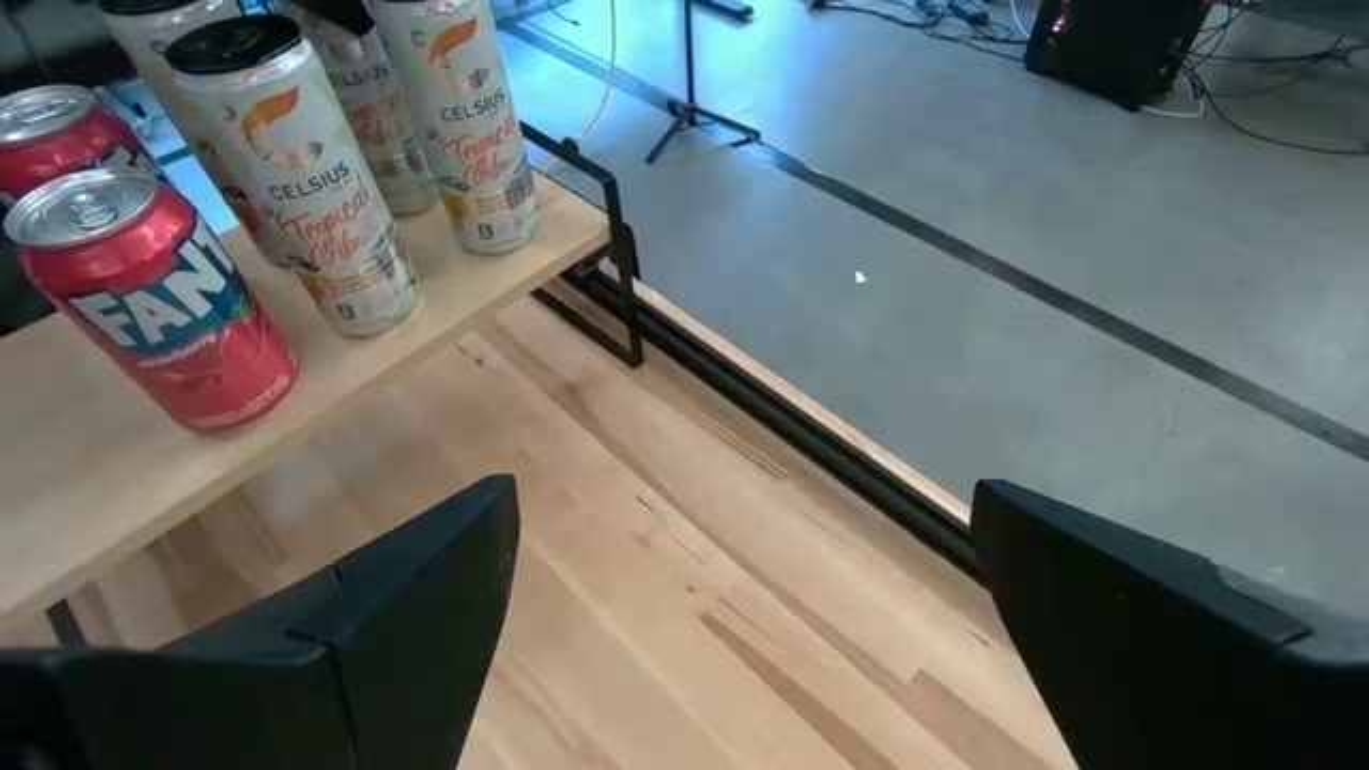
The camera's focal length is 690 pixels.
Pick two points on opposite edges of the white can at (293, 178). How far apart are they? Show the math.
Physical span ≈ 5.4 cm
Edge pixels: (252, 200), (356, 145)
Span in the image = √((356 − 252)² + (200 − 145)²) = 118 px
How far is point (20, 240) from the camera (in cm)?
26.5
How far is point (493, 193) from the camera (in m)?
0.405
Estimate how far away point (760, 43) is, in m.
2.830
